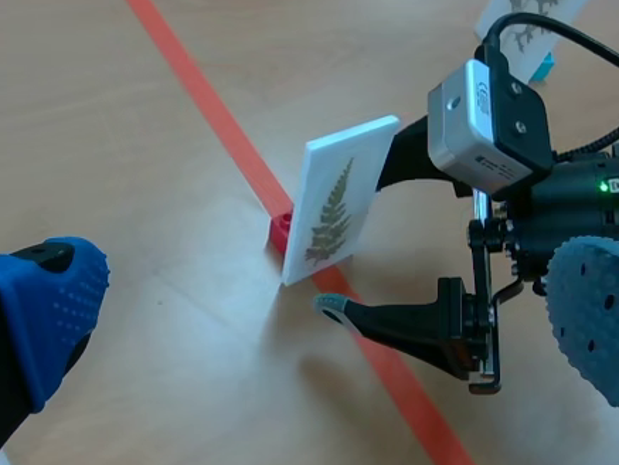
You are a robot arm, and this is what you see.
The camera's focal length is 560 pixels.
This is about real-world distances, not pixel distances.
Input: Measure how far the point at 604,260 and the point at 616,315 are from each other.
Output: Just about 0.9 centimetres.
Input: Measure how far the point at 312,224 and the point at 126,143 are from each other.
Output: Just about 15.9 centimetres.
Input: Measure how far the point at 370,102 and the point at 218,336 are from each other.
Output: Just about 23.0 centimetres.
